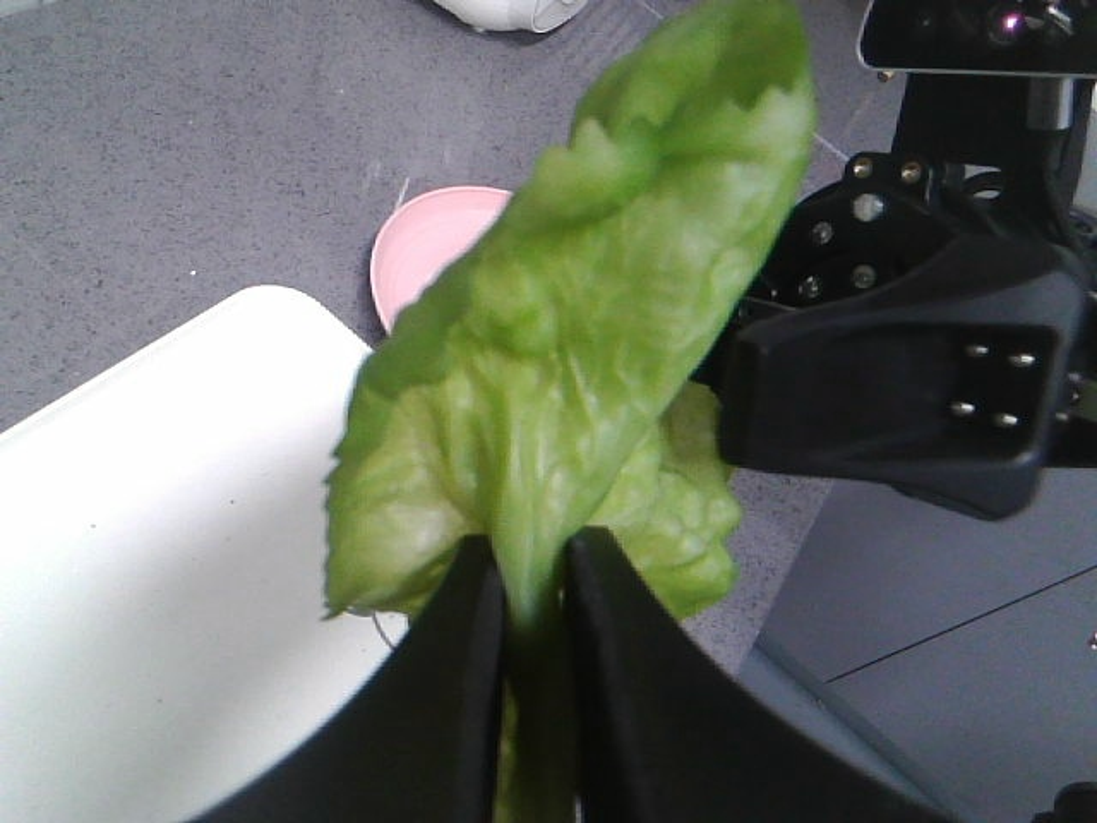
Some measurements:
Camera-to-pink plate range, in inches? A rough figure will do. Depth: 23 inches.
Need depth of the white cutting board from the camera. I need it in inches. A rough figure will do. It's about 16 inches away.
